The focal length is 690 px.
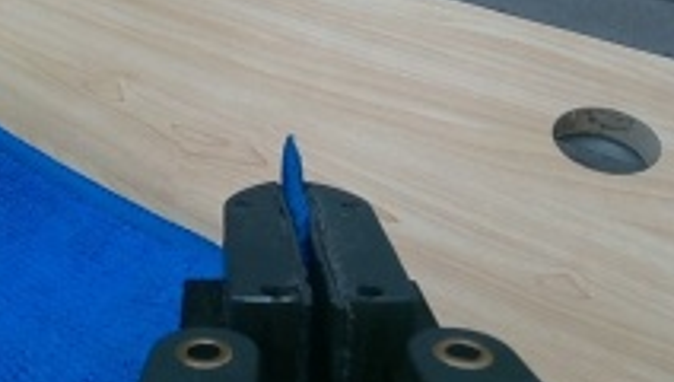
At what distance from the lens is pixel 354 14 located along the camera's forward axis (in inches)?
17.53

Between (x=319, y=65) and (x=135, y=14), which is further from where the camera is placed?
(x=135, y=14)

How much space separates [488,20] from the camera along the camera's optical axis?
44.0 centimetres

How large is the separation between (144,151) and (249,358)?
300 mm

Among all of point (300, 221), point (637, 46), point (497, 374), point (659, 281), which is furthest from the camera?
point (637, 46)

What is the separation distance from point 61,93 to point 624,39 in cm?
129.8

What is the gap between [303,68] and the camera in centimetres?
40.4

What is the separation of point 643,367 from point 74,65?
0.334 meters

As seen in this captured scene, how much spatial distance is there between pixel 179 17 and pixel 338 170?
0.568ft

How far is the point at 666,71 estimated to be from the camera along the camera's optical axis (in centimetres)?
40.7

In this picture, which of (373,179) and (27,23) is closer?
(373,179)

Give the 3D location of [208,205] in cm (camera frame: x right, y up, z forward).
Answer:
(-6.2, -0.7, 32.7)

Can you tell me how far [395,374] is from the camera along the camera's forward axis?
7.6 cm

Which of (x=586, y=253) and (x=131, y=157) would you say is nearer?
(x=586, y=253)

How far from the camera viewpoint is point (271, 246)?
91 millimetres

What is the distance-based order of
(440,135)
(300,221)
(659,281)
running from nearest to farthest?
(300,221) < (659,281) < (440,135)

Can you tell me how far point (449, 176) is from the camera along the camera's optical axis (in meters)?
0.346

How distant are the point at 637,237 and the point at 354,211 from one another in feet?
0.840

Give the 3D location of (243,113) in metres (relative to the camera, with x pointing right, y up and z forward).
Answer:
(-0.052, 0.043, 0.376)

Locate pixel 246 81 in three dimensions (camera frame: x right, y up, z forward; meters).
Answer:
(-0.053, 0.063, 0.395)

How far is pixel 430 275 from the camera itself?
304 mm

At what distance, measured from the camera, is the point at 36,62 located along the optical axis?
0.406 meters
